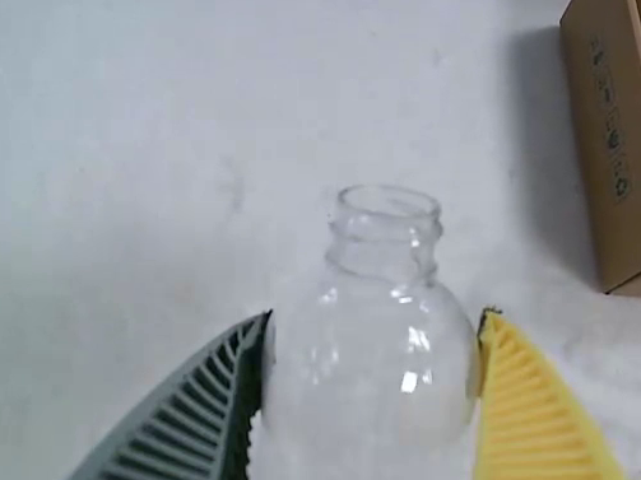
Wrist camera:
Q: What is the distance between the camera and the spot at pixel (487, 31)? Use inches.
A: 12.1 inches.
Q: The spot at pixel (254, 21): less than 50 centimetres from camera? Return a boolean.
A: true
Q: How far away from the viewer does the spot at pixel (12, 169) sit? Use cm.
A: Around 24.5 centimetres.
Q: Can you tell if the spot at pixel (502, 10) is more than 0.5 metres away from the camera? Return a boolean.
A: false
